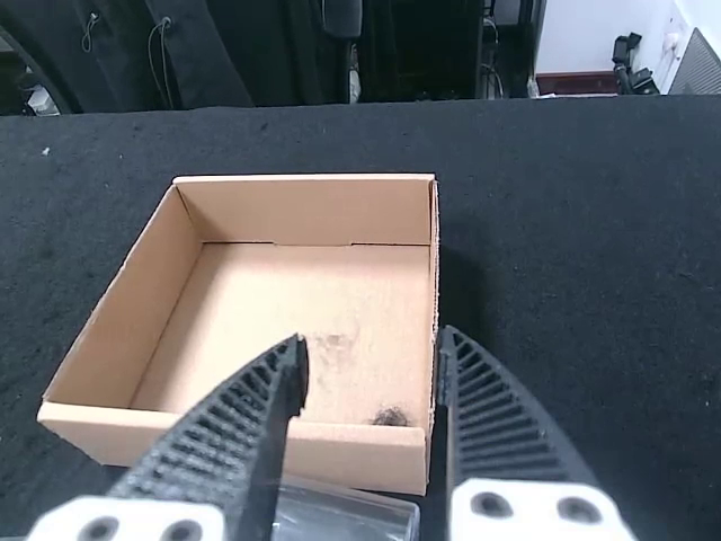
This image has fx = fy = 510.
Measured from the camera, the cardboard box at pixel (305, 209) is 29.5 centimeters away.
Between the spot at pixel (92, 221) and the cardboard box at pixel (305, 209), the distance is 16.0 centimeters.
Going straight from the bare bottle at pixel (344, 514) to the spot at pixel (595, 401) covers 12.0 centimeters.
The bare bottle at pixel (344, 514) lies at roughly 20.4 centimeters from the camera.
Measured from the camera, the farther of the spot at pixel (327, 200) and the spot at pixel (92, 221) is the spot at pixel (92, 221).
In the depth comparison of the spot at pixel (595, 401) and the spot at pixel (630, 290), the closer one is the spot at pixel (595, 401).
